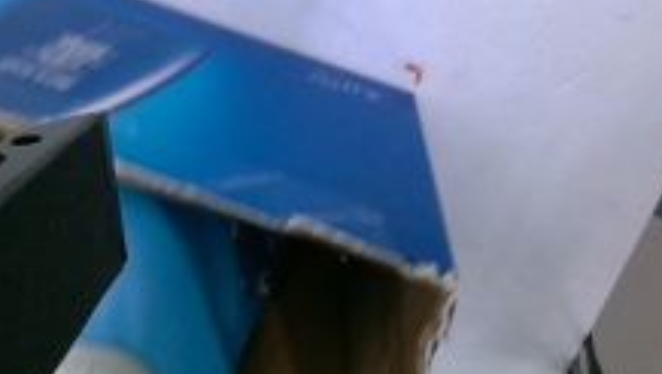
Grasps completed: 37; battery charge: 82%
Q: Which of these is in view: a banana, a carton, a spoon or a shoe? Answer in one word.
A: Carton
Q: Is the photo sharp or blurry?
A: The photo is rather blurry, with soft edges and printing that can't be read clearly.
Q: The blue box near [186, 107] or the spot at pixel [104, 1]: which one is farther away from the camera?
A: the spot at pixel [104, 1]
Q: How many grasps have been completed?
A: 37 grasps have been completed.
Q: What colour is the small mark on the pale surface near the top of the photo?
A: The small mark is red.
